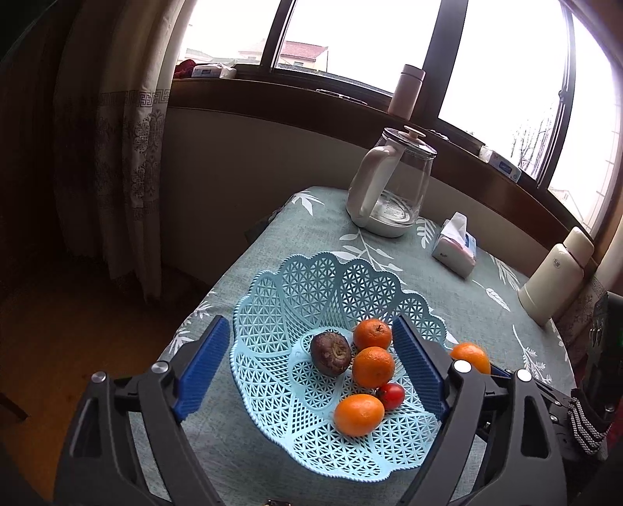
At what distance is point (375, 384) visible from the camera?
178 mm

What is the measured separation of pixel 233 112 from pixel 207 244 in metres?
0.514

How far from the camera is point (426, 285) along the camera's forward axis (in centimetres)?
34.9

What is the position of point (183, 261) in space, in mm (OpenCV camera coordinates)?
(-571, 29, 986)

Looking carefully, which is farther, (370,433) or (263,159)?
(263,159)

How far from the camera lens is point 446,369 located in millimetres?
70

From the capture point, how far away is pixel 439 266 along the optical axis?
0.410 meters

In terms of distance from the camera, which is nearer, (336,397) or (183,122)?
(336,397)

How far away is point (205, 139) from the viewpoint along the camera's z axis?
67.1cm

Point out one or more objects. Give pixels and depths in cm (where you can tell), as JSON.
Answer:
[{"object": "dark brown fruit", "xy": [331, 353], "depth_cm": 19.2}, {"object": "glass kettle", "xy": [393, 182]}, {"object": "table", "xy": [447, 280], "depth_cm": 37.5}, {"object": "small red tomato", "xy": [391, 395], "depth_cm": 17.6}, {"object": "light blue basket", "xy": [311, 280], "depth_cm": 24.5}, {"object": "cream flask", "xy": [552, 280]}]

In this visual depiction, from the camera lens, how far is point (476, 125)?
57.5 cm

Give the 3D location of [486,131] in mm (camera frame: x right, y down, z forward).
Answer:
(607, -424, 570)

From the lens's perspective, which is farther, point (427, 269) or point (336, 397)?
point (427, 269)

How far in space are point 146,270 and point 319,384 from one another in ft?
3.157

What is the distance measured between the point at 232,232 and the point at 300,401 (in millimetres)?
738

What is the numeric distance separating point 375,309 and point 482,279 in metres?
0.351

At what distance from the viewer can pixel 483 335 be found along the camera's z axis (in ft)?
0.960

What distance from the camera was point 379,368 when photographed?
0.180 meters
